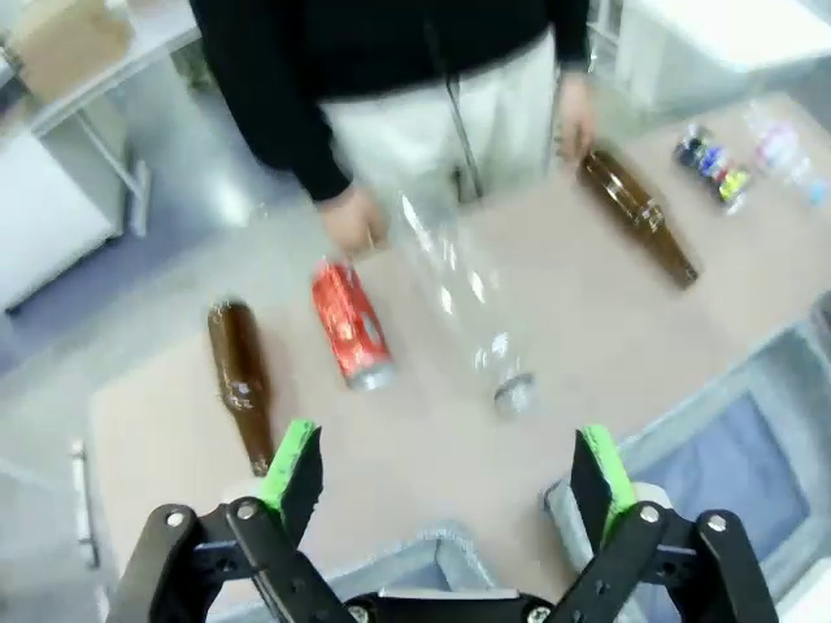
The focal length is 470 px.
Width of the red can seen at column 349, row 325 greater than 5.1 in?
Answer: No.
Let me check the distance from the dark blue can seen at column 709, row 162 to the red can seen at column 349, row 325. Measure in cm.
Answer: Around 48.5 cm.
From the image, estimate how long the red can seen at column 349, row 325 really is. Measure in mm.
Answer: Around 145 mm.
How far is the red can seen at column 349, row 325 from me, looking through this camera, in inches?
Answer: Around 17.9 in.
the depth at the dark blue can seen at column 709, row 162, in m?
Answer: Around 0.495 m.
